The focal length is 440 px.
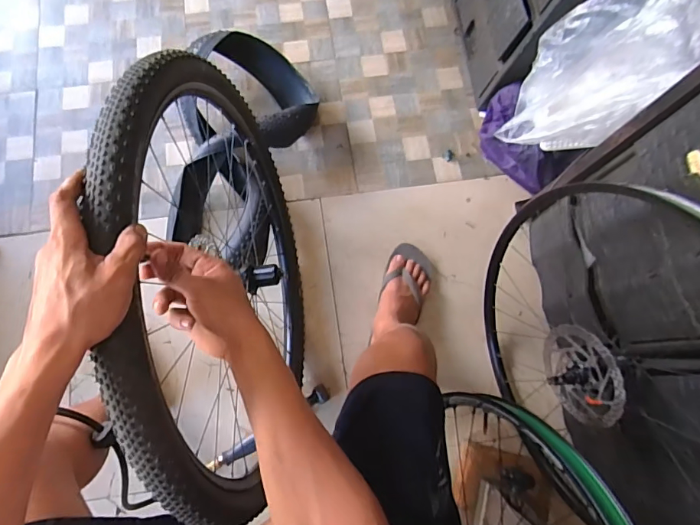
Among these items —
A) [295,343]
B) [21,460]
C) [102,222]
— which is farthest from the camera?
[295,343]

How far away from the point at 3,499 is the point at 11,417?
5.1 centimetres

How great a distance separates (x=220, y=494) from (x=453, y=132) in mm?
977

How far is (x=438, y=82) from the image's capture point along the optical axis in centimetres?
119.5

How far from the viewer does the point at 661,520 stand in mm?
723

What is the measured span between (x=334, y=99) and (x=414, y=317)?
0.61 metres

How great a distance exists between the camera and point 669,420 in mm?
694

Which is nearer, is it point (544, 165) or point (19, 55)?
point (544, 165)

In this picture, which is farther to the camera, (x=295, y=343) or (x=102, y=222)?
(x=295, y=343)

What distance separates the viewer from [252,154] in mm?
839

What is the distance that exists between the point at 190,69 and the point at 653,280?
75.6cm

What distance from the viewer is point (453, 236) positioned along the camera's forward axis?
1.09 m

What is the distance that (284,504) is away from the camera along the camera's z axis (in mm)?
400

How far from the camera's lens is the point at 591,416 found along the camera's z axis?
722 millimetres

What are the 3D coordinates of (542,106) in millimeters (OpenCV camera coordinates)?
(361, -297, 854)

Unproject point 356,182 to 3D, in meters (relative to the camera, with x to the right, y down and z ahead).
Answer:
(0.013, -0.203, 1.106)

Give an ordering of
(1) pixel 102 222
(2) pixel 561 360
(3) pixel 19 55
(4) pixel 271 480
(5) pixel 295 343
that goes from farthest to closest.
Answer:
(3) pixel 19 55, (5) pixel 295 343, (2) pixel 561 360, (4) pixel 271 480, (1) pixel 102 222

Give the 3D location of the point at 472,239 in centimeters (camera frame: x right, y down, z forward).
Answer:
(29.2, -5.8, 108.7)

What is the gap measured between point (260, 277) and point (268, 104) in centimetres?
64.1

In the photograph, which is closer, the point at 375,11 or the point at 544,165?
the point at 544,165

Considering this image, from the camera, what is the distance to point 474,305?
1028 mm

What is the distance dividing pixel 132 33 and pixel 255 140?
0.67 m

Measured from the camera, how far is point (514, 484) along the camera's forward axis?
846 mm
